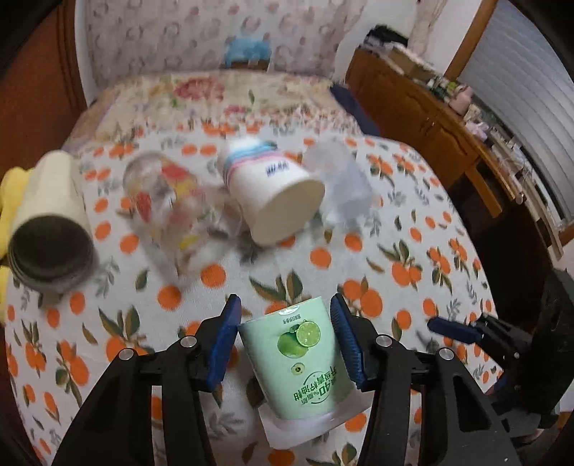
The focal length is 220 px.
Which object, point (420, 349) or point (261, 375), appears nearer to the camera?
point (261, 375)

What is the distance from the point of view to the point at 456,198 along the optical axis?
98.0 cm

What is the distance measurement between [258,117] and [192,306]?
0.806m

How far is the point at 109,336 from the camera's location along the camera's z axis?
0.125 meters

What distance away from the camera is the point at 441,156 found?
3.344 ft

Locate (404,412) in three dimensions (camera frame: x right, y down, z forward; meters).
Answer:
(0.034, 0.048, 0.042)

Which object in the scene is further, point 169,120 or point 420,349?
point 169,120

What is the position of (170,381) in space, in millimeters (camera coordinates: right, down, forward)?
(-37, 44, 53)

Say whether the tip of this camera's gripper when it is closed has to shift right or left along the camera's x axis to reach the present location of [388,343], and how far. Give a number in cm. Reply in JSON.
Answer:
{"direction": "right", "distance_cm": 4.0}

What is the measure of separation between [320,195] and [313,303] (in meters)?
0.106

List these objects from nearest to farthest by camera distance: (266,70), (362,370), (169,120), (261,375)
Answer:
(362,370) < (261,375) < (169,120) < (266,70)

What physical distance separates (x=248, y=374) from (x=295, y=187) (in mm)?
141

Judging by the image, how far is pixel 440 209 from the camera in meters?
0.291

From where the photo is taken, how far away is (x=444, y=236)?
264mm

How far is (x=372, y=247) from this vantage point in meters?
0.221

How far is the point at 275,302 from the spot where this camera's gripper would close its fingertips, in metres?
0.046

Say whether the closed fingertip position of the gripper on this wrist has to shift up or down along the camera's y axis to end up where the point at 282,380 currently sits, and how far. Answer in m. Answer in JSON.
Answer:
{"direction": "down", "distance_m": 0.025}

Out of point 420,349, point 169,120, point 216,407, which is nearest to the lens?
point 216,407

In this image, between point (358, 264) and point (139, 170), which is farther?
point (358, 264)

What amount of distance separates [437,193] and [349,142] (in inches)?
7.00

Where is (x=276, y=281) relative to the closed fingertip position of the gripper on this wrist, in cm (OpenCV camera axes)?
(-0.9, -0.4, 5.2)

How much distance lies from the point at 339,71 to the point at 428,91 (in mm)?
958

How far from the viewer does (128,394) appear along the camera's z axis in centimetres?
4.3

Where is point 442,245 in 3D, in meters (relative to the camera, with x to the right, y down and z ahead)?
(0.217, 0.002, 0.254)

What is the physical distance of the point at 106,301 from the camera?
0.450 ft

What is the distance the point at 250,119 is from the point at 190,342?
33.35 inches

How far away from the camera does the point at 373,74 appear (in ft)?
4.412
